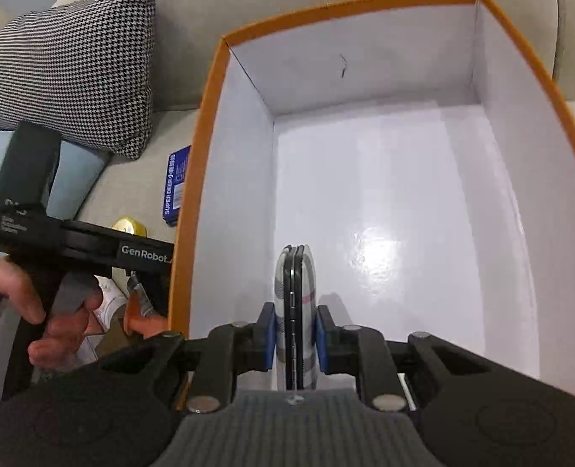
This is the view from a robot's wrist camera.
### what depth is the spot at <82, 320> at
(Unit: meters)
0.172 m

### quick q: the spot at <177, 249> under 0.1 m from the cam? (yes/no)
no

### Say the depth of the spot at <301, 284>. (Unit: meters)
0.118 m

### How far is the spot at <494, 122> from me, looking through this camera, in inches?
7.7 in

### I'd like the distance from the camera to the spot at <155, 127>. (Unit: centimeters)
41.3 cm

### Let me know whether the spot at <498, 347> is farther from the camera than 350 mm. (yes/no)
no

